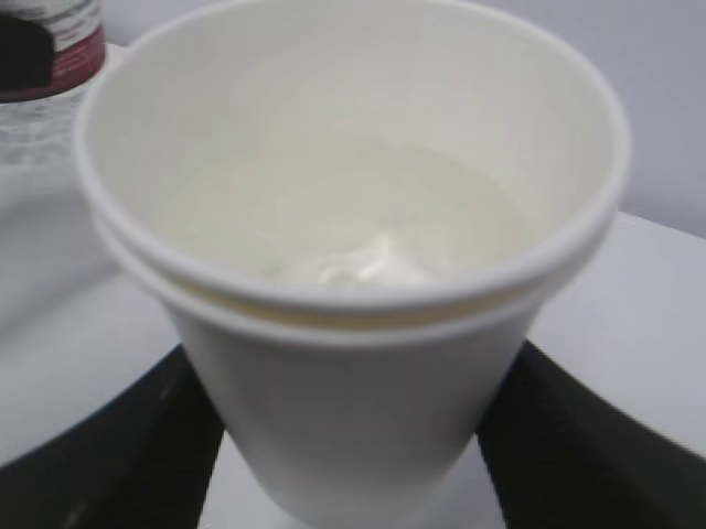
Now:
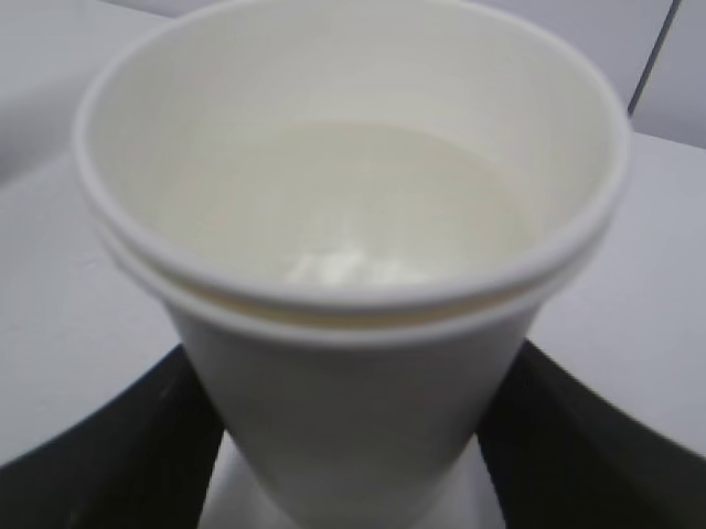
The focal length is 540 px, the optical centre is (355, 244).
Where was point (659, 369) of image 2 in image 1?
out of view
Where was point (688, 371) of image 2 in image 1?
out of view
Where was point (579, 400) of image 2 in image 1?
on the gripper
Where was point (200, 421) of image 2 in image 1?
on the gripper
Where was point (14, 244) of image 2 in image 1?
hidden
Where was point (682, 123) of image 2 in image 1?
out of view
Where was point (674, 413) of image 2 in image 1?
out of view
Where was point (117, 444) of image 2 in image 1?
on the gripper
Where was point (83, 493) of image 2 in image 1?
on the gripper
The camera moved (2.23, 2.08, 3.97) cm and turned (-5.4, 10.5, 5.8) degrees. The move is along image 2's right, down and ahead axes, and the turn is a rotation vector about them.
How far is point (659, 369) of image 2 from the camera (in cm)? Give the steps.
Same point in image 1: out of view, so can't triangulate
Depth by eye ≈ 17.5 cm
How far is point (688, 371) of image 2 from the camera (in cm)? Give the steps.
Same point in image 1: out of view, so can't triangulate
Depth by eye ≈ 17.6 cm
